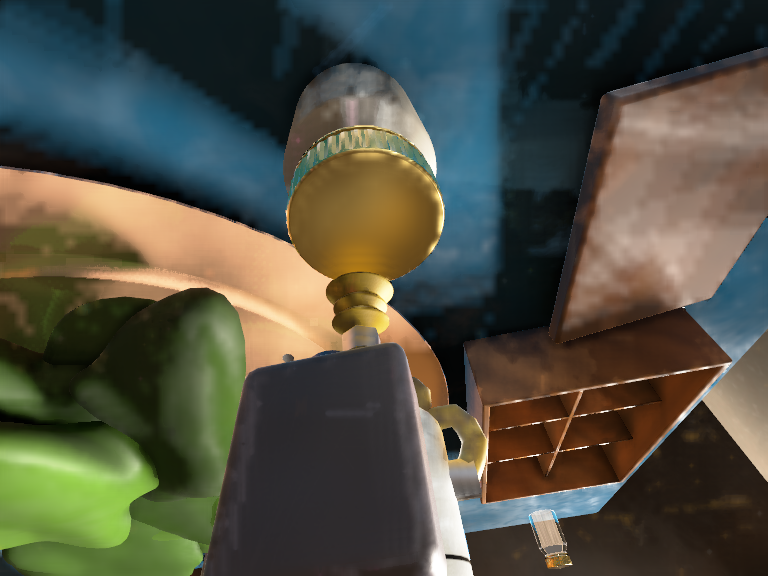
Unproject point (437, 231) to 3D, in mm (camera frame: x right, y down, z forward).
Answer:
(17, -18, 114)

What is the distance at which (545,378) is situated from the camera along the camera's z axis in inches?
10.61

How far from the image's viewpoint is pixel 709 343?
26.4 cm

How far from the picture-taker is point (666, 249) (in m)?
0.224

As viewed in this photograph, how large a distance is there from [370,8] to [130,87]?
0.108 m

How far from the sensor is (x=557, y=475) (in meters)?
0.461

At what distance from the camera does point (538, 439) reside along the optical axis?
41.1 cm

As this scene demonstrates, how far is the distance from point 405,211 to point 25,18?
0.546 ft

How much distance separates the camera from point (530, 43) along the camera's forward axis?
15.7cm

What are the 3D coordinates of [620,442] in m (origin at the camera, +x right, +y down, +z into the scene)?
(0.282, 0.184, 0.423)

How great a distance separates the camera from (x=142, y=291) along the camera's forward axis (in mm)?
228

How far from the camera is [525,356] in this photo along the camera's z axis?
0.285m

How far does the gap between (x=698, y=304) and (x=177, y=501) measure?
457mm

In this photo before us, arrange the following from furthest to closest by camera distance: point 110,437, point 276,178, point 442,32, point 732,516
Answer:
point 732,516 → point 110,437 → point 276,178 → point 442,32

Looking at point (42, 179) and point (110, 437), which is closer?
point (42, 179)

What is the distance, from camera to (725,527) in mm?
1226

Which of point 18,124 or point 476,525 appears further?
point 476,525

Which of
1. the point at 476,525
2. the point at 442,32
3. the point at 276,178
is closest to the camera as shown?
the point at 442,32

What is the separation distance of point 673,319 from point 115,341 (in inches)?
15.02

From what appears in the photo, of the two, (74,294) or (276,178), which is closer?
(276,178)

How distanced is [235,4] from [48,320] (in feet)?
0.774

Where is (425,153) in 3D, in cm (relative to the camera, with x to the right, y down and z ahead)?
(1.4, -4.7, 12.4)

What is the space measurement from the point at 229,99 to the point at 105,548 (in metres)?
0.377
